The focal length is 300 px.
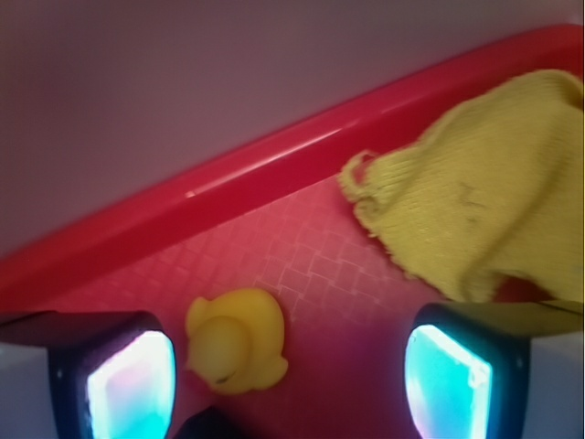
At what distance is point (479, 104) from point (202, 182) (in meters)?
0.114

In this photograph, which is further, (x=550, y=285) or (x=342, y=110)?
(x=342, y=110)

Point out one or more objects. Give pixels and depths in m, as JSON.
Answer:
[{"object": "yellow duck", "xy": [236, 340], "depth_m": 0.098}, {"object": "yellow cloth", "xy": [476, 192], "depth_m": 0.108}]

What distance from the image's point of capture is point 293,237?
0.121m

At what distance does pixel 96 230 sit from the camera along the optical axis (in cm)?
12.3

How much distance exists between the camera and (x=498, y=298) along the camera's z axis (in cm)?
10.0

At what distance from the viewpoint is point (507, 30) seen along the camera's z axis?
0.374 feet

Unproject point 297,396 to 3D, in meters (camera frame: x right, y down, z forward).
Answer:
(0.007, 0.062, 0.106)

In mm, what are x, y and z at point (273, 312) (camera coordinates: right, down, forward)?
(-1, 31, 105)

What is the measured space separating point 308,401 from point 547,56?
169mm

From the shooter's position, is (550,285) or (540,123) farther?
(540,123)

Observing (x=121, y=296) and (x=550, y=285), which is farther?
(x=121, y=296)

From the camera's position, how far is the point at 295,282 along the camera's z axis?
0.116 m

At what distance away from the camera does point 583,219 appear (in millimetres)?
87

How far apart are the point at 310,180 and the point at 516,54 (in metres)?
0.101

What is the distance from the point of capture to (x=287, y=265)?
11.8 centimetres

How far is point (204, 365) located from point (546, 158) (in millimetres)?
142

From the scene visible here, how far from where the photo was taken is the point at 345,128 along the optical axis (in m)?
0.116
